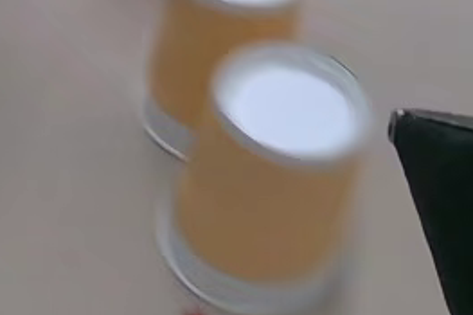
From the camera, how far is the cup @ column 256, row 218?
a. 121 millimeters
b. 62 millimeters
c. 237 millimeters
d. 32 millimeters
c
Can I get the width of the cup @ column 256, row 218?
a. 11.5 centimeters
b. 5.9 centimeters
b
